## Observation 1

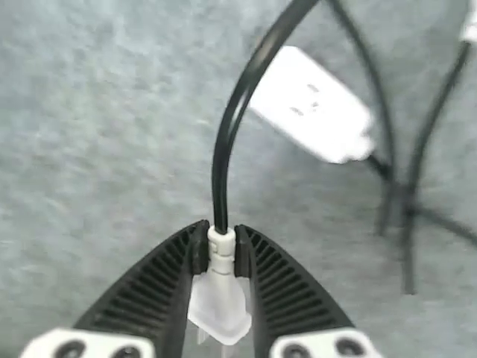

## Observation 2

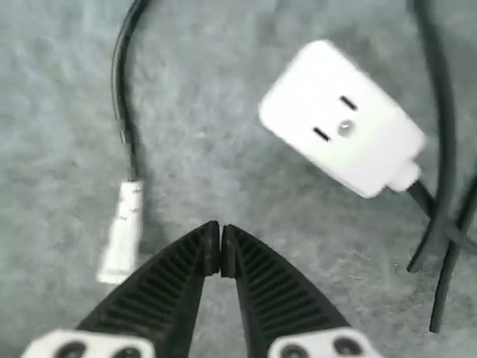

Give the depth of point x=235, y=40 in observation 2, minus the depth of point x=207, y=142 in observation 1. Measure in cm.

-4.9 cm

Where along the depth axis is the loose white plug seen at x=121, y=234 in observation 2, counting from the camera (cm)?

13.7 cm

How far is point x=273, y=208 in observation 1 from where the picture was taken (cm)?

17.2 cm

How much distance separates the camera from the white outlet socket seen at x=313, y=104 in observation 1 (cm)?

14.5 cm

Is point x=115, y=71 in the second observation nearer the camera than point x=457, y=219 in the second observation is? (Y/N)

Y

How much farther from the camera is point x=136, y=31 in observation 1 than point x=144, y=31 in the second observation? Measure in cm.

3.7 cm

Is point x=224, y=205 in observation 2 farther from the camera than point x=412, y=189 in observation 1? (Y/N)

N

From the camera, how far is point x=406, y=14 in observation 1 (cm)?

16.2 cm

